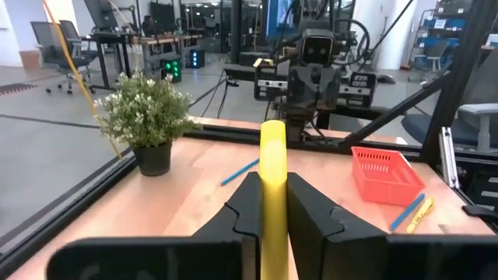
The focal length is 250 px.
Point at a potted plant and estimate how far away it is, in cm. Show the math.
Pixel: (145, 120)
Endpoints: (123, 142), (176, 91)
Size in pixels = √((176 - 123)² + (142 - 91)²) = 74 px
Real size ≈ 13.9 cm
Distance from the camera = focal length × real size / size in pixels = 250 × 13.9 / 74 = 47.0 cm
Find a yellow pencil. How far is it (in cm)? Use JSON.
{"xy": [428, 204], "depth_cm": 49.0}
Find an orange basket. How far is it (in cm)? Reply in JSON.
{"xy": [390, 183], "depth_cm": 47.7}
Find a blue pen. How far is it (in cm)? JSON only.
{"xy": [410, 208], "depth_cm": 48.6}
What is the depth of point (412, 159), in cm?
67.6
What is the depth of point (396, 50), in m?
4.58
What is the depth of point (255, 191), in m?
0.09
